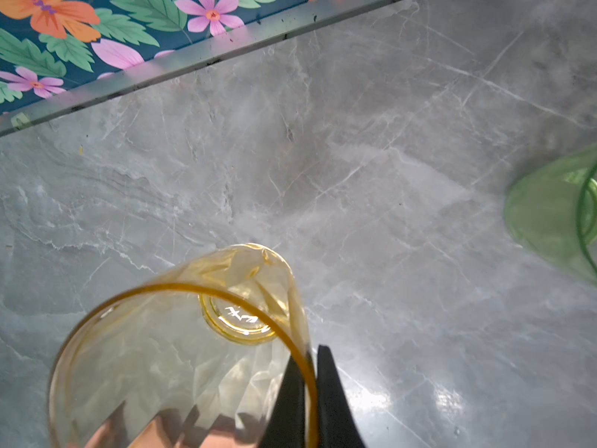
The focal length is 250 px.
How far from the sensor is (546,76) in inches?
7.20

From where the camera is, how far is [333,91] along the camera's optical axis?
0.741 feet

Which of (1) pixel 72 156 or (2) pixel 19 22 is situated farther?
(1) pixel 72 156

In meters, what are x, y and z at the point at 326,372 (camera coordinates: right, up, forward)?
(0.009, -0.043, 0.079)

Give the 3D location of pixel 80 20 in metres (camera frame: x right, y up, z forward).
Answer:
(-0.203, 0.178, 0.238)

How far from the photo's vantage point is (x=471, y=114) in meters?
0.198

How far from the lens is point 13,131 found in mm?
337

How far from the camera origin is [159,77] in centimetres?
29.6

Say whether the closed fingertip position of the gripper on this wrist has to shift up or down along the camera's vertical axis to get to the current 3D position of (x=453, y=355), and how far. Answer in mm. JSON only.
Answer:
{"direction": "down", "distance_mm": 58}

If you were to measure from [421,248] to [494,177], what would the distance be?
0.078 m

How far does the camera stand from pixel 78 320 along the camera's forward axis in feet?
1.072

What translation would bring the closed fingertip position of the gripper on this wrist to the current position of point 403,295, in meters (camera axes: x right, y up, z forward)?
(0.091, -0.012, 0.126)

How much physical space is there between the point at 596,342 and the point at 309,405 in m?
0.252

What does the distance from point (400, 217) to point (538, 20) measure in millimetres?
175

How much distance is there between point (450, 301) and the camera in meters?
0.212

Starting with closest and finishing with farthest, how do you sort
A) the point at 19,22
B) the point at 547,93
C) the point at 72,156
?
1. the point at 547,93
2. the point at 19,22
3. the point at 72,156

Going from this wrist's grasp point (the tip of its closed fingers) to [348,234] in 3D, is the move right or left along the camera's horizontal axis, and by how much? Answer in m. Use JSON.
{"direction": "right", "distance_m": 0.044}

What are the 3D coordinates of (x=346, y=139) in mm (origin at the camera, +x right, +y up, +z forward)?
(45, 73, 226)

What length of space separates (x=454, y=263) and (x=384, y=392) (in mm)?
126

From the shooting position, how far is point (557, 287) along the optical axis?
0.624 feet

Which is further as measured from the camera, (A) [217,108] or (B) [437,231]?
(A) [217,108]

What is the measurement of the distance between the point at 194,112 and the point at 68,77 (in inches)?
7.22

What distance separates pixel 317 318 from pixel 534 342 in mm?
177

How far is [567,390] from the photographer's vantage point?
7.59 inches

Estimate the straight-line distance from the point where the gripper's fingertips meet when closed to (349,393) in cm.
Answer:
18.2

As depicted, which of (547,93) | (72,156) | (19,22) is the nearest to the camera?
(547,93)

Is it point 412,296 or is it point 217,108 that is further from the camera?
point 217,108
